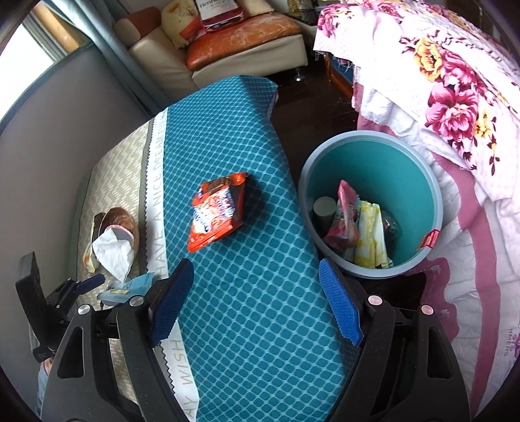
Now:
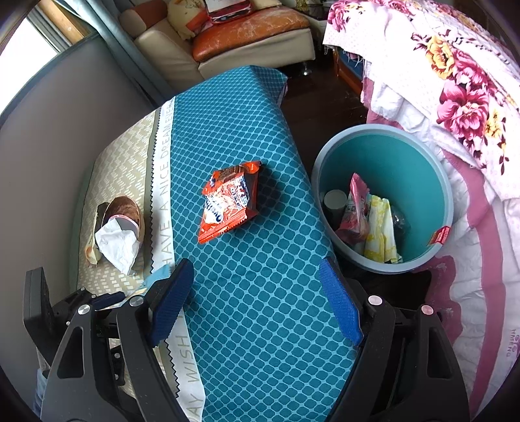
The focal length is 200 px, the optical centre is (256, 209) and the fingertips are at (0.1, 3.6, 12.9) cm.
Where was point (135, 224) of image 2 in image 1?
[130, 234]
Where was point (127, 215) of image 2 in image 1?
[122, 225]
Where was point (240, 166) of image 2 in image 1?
[228, 177]
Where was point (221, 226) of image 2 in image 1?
[209, 236]
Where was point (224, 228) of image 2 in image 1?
[211, 238]
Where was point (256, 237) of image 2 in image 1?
[243, 246]
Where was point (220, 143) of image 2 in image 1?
[209, 155]
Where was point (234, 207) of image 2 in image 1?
[220, 218]
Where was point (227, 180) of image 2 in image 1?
[214, 192]
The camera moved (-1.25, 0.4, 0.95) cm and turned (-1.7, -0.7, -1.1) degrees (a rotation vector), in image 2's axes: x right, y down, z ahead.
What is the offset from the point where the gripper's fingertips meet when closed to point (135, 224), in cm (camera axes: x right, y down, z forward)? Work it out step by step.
In image 1: (130, 234)
Lens distortion: too large to triangulate
Depth ≈ 25.0 cm
Right of the camera ≈ -17.4 cm
Down from the camera ≈ 2.2 cm
Offset = (right, down, depth) - fingertips = (-17.4, 2.2, 25.0) - (0.1, 3.6, 12.9) = (-17.5, -1.4, 12.1) cm
Between the fingers? no
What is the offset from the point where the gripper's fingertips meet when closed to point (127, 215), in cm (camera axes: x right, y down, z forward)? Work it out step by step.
In image 1: (122, 225)
Lens distortion: too large to triangulate
Depth ≈ 25.9 cm
Right of the camera ≈ -19.7 cm
Down from the camera ≈ 1.0 cm
Offset = (right, down, depth) - fingertips = (-19.7, 1.0, 25.9) - (0.1, 3.6, 12.9) = (-19.8, -2.6, 13.0) cm
Between the fingers? no
